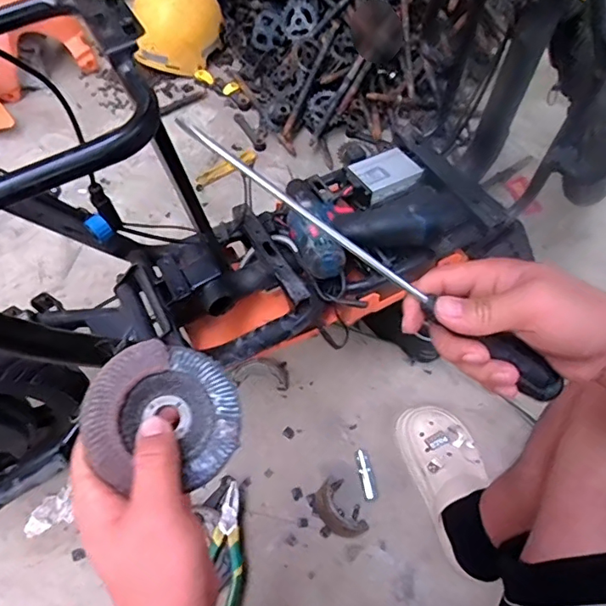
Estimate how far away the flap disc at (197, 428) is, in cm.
30.8
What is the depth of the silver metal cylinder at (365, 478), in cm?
84.2
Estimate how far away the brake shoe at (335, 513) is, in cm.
81.3
